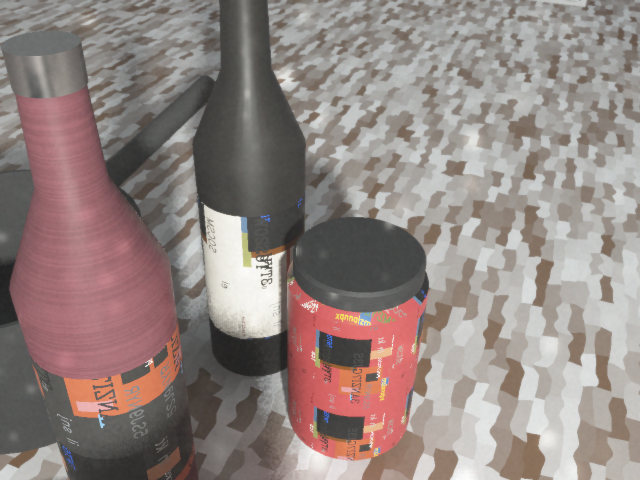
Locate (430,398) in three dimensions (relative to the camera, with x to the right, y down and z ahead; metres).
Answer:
(0.085, 0.121, 0.513)

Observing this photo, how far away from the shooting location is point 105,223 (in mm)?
299

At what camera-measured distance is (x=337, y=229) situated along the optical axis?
43.1 cm

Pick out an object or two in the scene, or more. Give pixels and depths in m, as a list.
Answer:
- jar (354, 335): 0.391 m

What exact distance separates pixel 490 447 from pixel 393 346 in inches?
5.34

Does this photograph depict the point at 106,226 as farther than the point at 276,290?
No

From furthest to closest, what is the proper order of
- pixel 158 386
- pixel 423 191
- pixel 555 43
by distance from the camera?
pixel 555 43 → pixel 423 191 → pixel 158 386

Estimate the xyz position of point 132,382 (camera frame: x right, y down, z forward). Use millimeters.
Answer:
(-93, 71, 332)

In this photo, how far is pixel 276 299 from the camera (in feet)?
1.599

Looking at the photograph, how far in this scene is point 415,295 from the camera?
403 mm

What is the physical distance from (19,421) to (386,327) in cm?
25.6

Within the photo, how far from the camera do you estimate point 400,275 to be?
0.393 m

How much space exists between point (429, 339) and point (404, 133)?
1.282 feet

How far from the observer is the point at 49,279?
29.8 centimetres

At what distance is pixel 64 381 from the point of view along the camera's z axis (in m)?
0.324

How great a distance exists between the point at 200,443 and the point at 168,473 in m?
0.089

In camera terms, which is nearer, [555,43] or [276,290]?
[276,290]

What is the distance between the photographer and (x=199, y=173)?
441 mm
